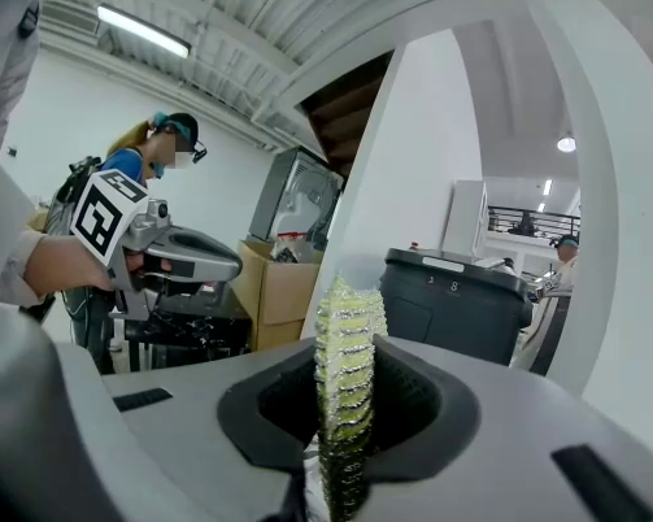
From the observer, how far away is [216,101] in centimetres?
238.4

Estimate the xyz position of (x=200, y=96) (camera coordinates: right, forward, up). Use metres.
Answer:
(-1.985, 2.167, 2.368)

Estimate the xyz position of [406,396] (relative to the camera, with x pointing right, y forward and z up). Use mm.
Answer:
(31, 70, -57)

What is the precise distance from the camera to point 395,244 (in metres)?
1.121

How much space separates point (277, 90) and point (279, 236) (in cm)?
181.9

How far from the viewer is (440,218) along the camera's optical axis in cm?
153.1

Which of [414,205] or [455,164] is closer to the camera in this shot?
[414,205]

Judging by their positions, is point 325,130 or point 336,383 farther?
point 325,130

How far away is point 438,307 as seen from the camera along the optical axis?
0.583 metres

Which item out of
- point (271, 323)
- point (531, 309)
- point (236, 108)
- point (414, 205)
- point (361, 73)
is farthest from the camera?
point (236, 108)

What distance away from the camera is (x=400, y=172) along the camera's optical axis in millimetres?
1008

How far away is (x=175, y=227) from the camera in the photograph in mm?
227

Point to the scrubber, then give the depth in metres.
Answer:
(345, 387), 0.077 metres

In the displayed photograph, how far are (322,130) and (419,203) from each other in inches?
69.11

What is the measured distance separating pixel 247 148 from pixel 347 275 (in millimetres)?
3306

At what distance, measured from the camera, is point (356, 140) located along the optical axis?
2069 mm

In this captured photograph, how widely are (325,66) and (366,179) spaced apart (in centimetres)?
140.2

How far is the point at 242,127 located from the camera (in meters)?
2.637
